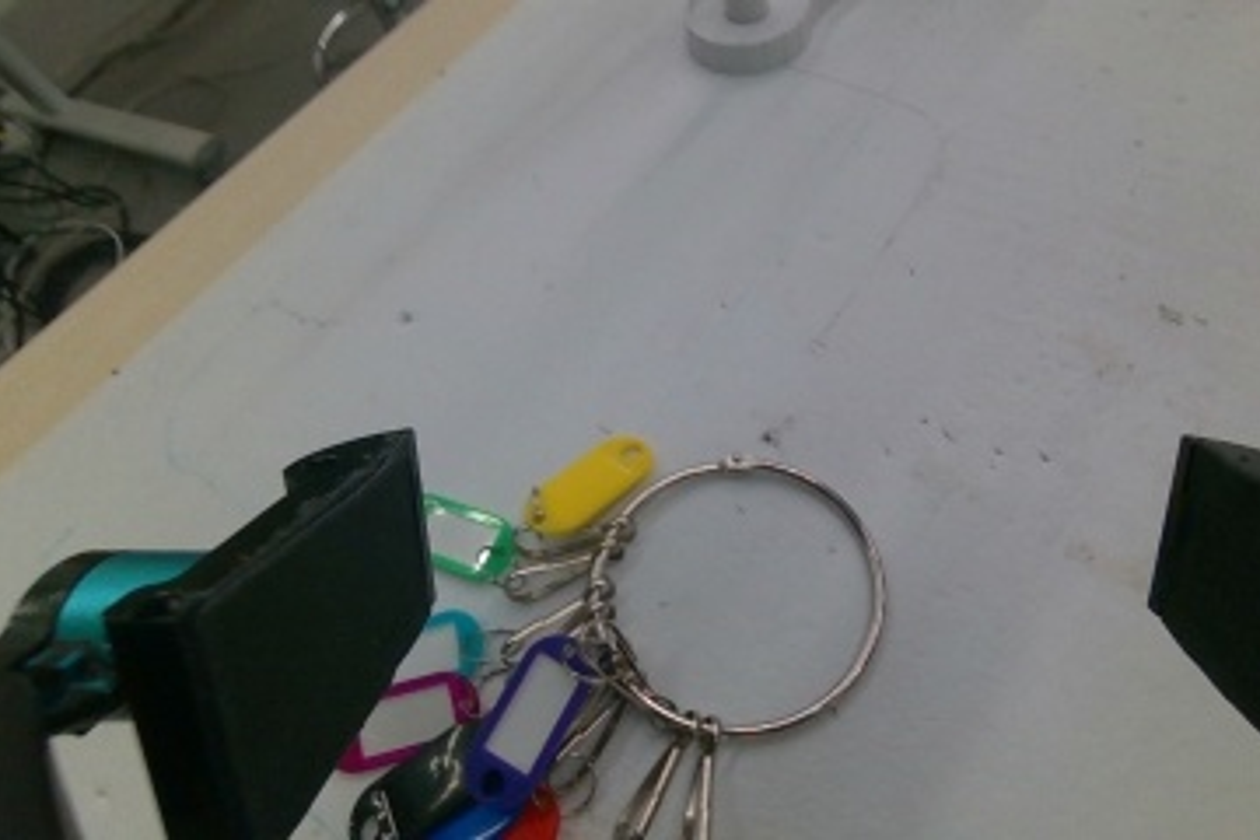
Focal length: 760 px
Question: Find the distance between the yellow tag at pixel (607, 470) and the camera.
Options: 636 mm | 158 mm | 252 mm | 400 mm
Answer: 252 mm

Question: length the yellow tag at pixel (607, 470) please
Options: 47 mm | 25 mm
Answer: 47 mm

